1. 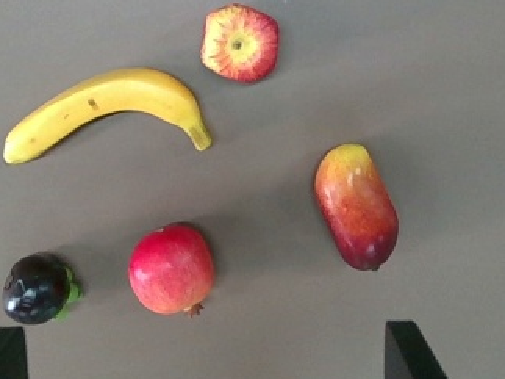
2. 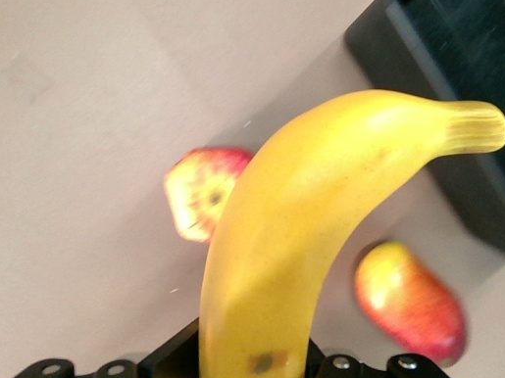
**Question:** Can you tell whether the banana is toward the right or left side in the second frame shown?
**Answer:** right

